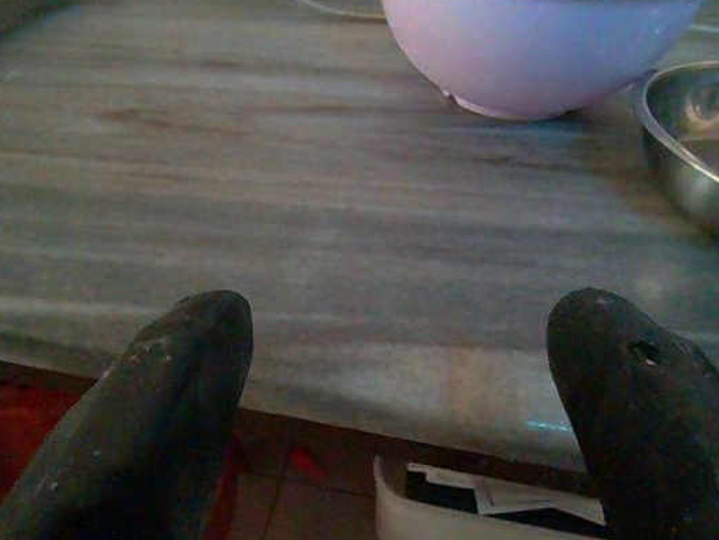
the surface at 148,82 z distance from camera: 30.2 centimeters
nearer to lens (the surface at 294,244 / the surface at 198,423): The surface at 198,423
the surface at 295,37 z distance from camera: 37.0 centimeters
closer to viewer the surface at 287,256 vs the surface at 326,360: The surface at 326,360
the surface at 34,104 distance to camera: 27.6 centimeters
